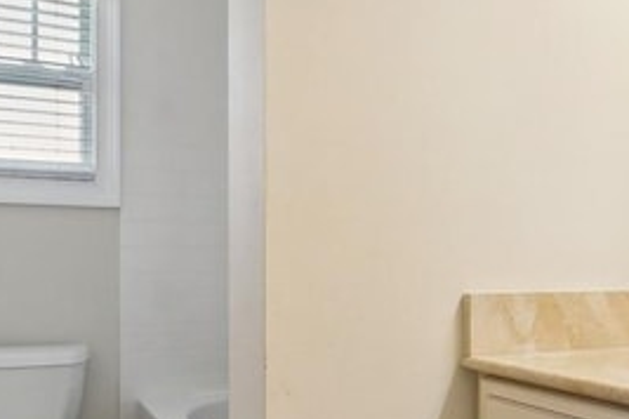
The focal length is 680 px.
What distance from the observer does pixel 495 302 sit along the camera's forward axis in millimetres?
1132

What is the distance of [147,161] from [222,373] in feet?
2.75

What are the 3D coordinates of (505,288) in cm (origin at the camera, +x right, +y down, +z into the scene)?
(33, 14, 116)

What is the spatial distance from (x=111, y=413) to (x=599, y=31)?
6.50 feet

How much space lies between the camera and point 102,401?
7.81 ft

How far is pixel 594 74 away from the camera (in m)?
1.29

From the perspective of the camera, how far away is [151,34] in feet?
8.43

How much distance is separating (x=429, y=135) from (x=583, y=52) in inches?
15.0

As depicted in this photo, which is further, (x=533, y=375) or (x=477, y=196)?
(x=477, y=196)

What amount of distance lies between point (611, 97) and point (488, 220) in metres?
0.38

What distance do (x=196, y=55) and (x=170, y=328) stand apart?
1.03 meters

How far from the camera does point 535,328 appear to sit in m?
1.16

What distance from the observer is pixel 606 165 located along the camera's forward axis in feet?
4.23

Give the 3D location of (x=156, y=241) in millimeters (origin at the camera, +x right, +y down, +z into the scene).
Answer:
(-579, 127, 2503)

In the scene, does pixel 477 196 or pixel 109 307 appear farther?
pixel 109 307

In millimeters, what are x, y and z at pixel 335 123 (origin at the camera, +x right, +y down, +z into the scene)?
(34, -128, 1059)

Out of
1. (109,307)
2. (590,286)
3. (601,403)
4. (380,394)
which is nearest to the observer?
(601,403)

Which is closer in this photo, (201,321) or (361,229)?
(361,229)

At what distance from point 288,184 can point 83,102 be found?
5.68 ft

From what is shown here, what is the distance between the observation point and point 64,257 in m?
2.39

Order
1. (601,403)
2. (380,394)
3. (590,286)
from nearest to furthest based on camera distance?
(601,403) < (380,394) < (590,286)

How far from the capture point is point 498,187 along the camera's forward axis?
117cm

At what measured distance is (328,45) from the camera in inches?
42.0
